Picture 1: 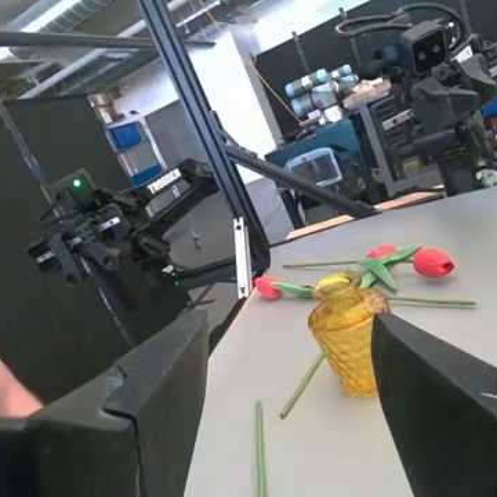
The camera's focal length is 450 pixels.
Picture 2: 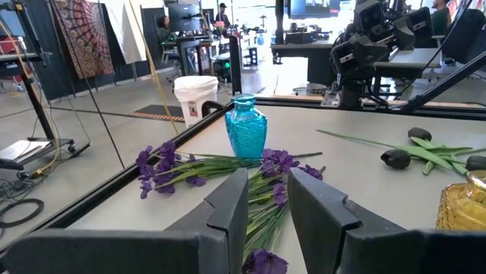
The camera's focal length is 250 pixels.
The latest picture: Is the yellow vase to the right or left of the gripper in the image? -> right
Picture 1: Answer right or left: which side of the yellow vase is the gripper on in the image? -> left
